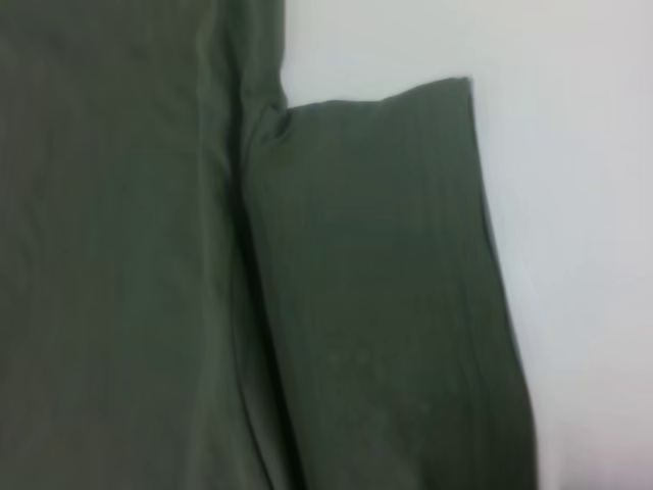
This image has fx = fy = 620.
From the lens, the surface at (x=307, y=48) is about 10.5 inches away.
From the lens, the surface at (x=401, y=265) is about 8.9 inches away.
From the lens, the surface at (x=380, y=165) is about 9.3 inches away.
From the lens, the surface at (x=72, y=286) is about 12.4 inches away.
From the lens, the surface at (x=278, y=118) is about 10.2 inches away.
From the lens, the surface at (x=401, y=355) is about 8.7 inches away.
